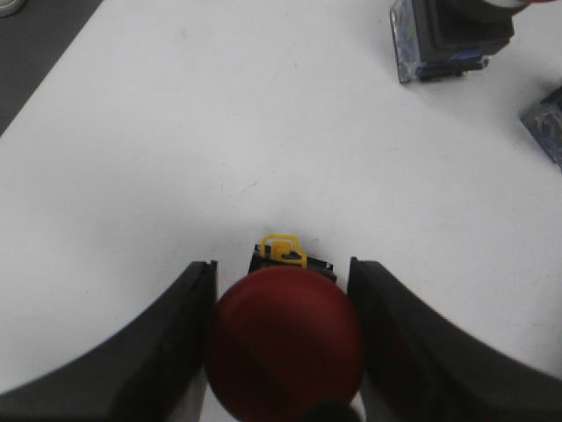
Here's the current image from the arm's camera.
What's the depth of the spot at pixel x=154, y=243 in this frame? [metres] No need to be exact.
0.18 metres
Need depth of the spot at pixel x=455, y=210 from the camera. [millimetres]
183 millimetres
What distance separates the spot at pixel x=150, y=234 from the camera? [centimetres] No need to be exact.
18 centimetres
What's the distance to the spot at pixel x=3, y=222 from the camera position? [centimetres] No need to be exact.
17 centimetres
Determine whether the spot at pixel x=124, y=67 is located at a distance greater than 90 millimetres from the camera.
Yep
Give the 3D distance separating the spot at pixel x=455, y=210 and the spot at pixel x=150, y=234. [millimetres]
128 millimetres
